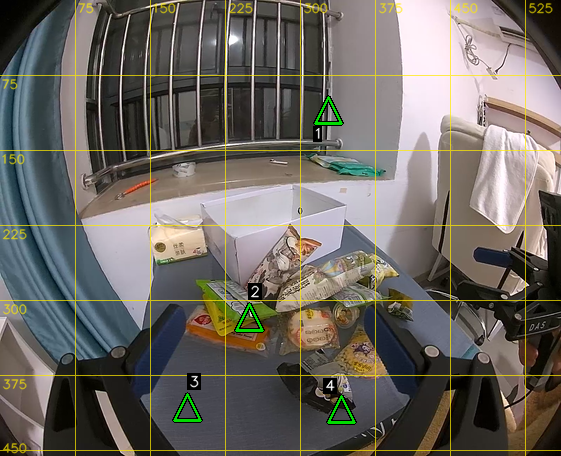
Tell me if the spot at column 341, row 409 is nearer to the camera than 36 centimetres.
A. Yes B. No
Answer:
A.
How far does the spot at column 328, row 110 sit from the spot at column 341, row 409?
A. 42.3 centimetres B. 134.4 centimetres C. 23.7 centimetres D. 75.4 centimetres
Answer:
B.
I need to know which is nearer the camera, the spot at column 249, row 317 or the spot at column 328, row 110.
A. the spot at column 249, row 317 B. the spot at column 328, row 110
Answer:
A.
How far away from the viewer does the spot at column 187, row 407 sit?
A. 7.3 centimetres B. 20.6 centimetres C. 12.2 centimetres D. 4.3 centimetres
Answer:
B.
